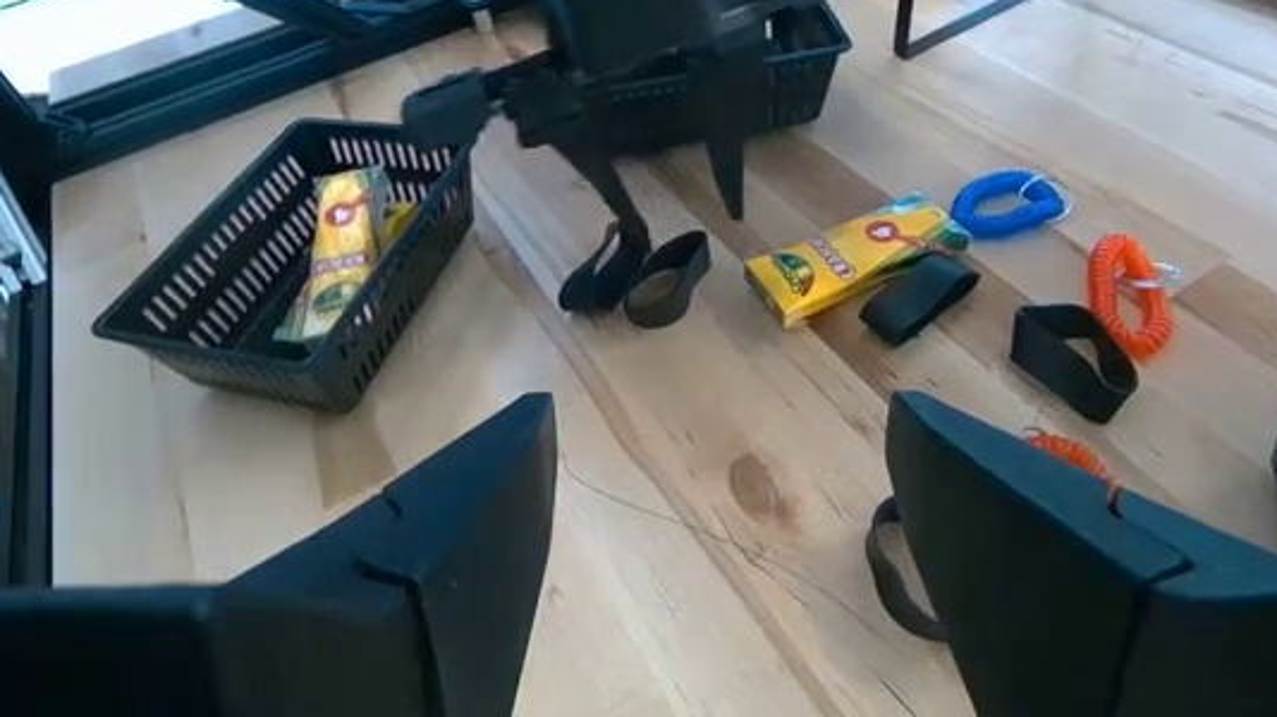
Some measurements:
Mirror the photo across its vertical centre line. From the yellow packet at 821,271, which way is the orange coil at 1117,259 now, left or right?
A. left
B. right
A. left
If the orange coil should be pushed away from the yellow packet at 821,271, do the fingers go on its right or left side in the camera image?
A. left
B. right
A. left
